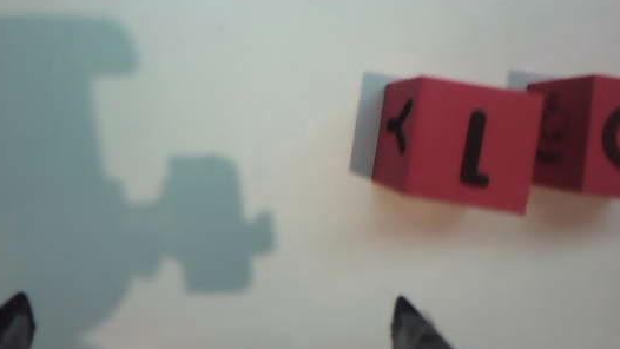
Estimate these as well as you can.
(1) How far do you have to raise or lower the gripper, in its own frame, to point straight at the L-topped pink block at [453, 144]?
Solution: Down 3.8 cm
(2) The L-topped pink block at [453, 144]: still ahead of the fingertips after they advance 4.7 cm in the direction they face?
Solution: Yep
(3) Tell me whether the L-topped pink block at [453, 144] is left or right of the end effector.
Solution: right
